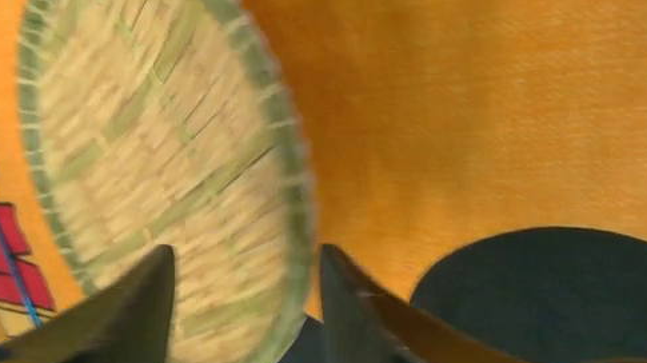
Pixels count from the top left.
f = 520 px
<question>left or right to line up w/ the round woven plate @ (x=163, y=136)? Answer in a sentence.</question>
<answer>To center on the round woven plate, the arm must translate left.</answer>
<question>The round woven plate: how far in front of the fingers, along the direction the hand points, in inches? Round it. Answer in a sentence.</question>
<answer>The remaining forward travel before the fingers are even with the round woven plate is 3 inches.</answer>
<question>camera to the orange cloth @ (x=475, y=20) distance pls
Report lengths in inches. Round it. Answer in a sentence.</question>
<answer>The orange cloth has a depth from the camera of 6 inches.</answer>
